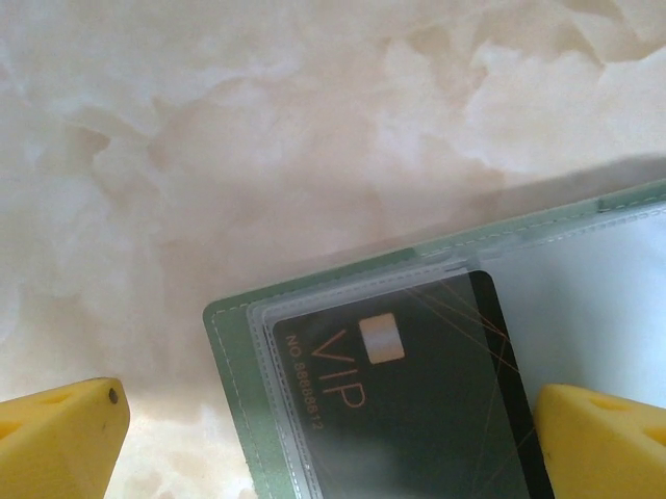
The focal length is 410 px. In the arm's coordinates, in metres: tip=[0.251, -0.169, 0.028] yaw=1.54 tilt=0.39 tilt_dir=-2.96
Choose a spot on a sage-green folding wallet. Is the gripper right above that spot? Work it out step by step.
Sage-green folding wallet: pixel (382, 376)
Where the gripper would land: (332, 387)
Error right in the picture ≈ 0.013 m
Error up in the picture ≈ 0.003 m
Picture right, in the arm's axes = (cos(yaw), sin(yaw)) = (cos(1.54), sin(1.54)) = (0.031, 1.000)
Picture up, in the arm's axes = (-sin(yaw), cos(yaw)) = (-1.000, 0.031)
Move = error right × picture right + error up × picture up = 0.013 × (0.031, 1.000) + 0.003 × (-1.000, 0.031) = (-0.003, 0.013) m
Goal = tip + move = (0.251, -0.169) + (-0.003, 0.013) = (0.248, -0.156) m
Length of the move = √((-0.003)² + 0.013²) = 0.013 m
Lined up (within 0.02 m)? 0.013 < 0.02, so yes
